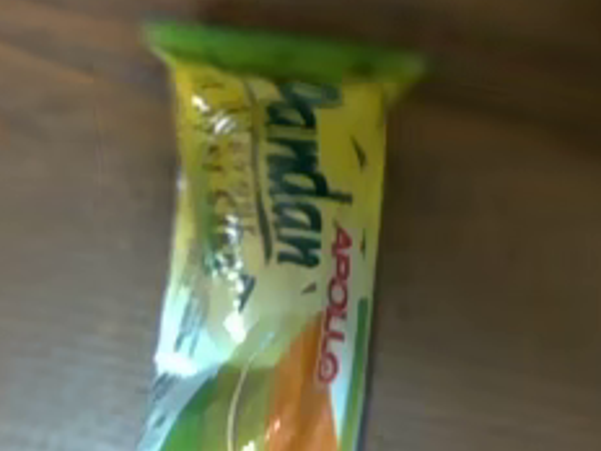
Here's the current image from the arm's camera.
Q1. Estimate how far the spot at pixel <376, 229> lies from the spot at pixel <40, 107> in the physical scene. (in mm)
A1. 85

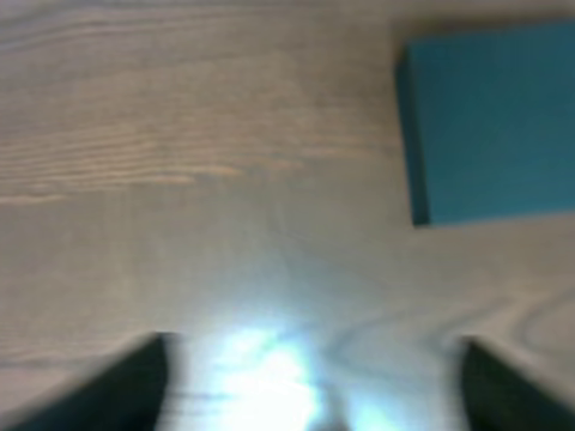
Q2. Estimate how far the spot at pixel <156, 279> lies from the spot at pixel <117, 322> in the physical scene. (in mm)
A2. 68

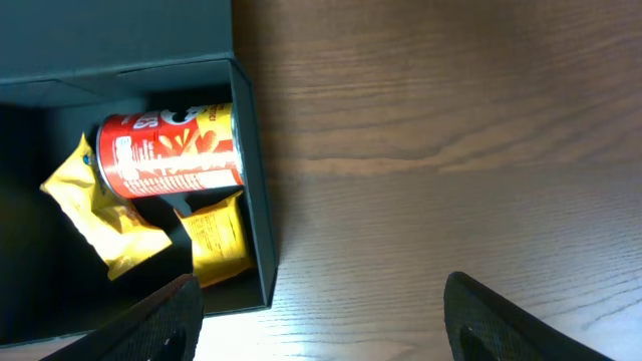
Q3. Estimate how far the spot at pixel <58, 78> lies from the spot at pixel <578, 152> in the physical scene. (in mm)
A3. 451

